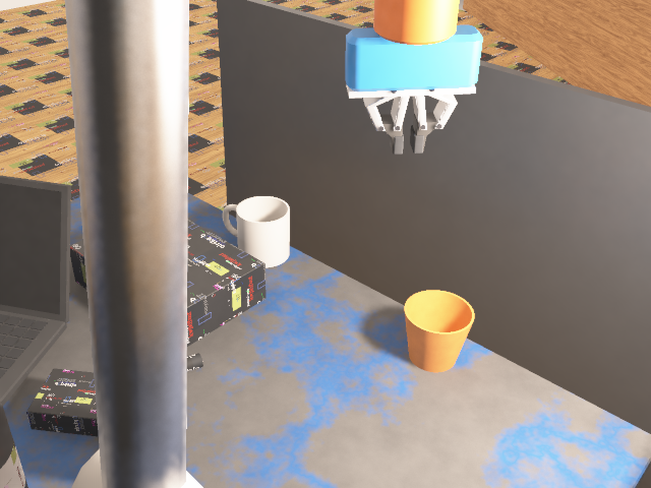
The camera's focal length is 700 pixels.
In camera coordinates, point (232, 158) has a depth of 59.0 inches.
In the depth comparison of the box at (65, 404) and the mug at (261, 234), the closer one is the box.
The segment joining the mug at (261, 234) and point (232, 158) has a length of 19.1 inches.
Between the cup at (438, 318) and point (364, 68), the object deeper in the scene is the cup at (438, 318).
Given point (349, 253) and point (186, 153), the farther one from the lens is point (349, 253).
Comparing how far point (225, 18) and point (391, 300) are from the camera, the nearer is point (391, 300).
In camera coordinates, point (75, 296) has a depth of 39.9 inches.
